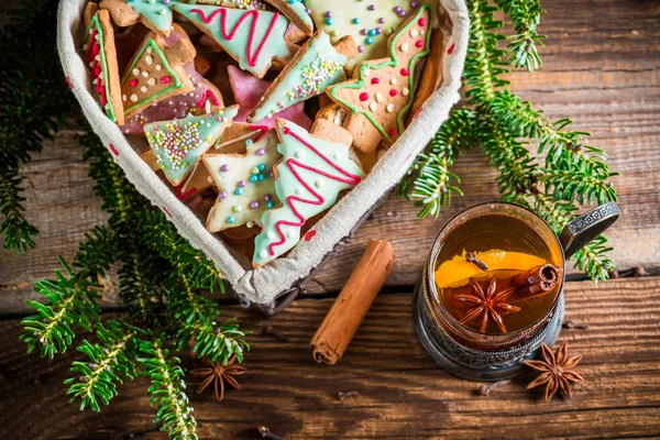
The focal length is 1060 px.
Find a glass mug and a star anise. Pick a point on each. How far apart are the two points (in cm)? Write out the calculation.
Glass mug: pixel (527, 325), depth ≈ 55.2 cm
Star anise: pixel (486, 305), depth ≈ 54.6 cm
Offset in the image plane ≈ 2.4 cm
Depth offset = 55.2 - 54.6 = 0.6 cm
Total distance = √(offset in the image plane² + depth offset²) = √(2.4² + 0.6²) = 2.5 cm
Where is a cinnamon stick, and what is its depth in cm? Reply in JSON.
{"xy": [353, 303], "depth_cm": 62.9}
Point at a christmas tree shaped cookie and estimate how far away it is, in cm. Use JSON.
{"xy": [305, 183], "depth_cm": 55.2}
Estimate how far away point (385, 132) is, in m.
0.57
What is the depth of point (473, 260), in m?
0.55
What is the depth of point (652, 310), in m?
0.64
